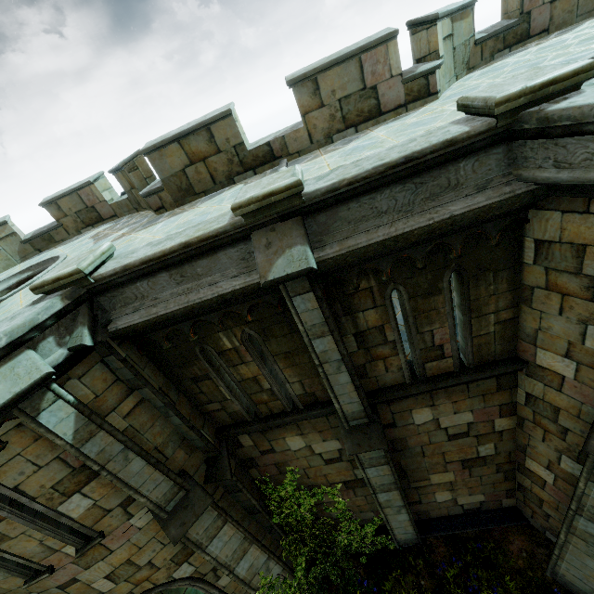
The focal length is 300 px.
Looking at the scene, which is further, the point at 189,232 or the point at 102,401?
the point at 102,401

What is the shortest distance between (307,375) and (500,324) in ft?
12.2

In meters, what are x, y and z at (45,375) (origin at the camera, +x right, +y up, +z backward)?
(-3.46, -1.08, -4.09)

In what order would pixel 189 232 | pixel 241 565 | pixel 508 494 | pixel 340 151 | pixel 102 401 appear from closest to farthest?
pixel 189 232 < pixel 102 401 < pixel 340 151 < pixel 241 565 < pixel 508 494

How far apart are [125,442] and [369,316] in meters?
4.91

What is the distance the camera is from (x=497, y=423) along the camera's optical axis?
6.77 meters

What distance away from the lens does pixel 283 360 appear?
5887 millimetres

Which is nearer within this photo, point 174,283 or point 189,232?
point 189,232

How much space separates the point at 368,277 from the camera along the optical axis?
15.8 ft

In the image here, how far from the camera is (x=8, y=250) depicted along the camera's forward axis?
10.6 metres

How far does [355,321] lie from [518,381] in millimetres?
3840

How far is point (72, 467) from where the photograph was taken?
203 inches

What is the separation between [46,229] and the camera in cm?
1090

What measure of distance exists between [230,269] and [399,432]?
557 centimetres

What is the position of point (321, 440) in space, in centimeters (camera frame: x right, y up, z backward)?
(60, -349, -724)

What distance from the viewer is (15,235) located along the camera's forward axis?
10641 millimetres

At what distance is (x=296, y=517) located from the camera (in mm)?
8469

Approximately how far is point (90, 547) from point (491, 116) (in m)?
9.45

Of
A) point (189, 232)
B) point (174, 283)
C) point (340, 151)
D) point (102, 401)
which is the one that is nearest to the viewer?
point (189, 232)

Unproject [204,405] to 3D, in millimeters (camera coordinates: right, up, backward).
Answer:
(-2073, -2428, -6668)

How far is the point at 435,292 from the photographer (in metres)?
5.00

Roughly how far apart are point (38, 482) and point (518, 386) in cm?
906
